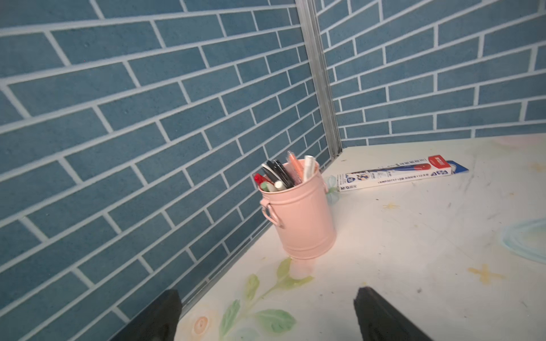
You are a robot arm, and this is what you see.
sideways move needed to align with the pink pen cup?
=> Right: 4.2 centimetres.
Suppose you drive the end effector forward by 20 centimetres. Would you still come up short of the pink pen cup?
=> No.
